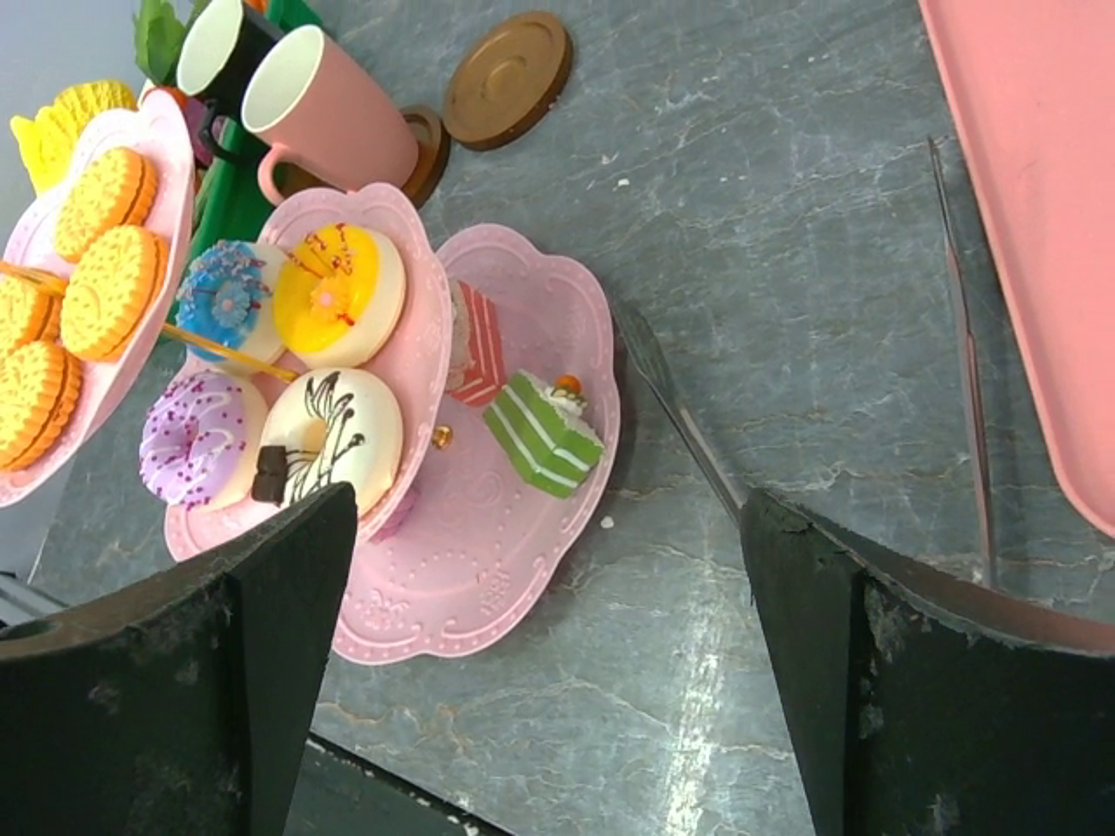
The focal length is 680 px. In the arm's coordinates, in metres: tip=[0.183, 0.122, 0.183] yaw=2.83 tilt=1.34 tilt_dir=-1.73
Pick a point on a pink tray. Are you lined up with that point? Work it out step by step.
Pink tray: at (152, 129)
Going straight down, the gripper lands at: (774, 600)
Gap right in the image ≈ -0.144 m
Gap up in the image ≈ 0.155 m
Image right, in the arm's axes = (cos(yaw), sin(yaw)) = (cos(2.83), sin(2.83)) = (-0.952, 0.307)
Image up, in the arm's axes = (-sin(yaw), cos(yaw)) = (-0.307, -0.952)
Move = gap right × image right + gap up × image up = -0.144 × (-0.952, 0.307) + 0.155 × (-0.307, -0.952) = (0.090, -0.192) m
New position = tip + move = (0.183, 0.122) + (0.090, -0.192) = (0.273, -0.070) m
Length of the move = √(0.090² + (-0.192)²) = 0.212 m
Lined up (within 0.02 m)? 0.212 ≥ 0.02, so no
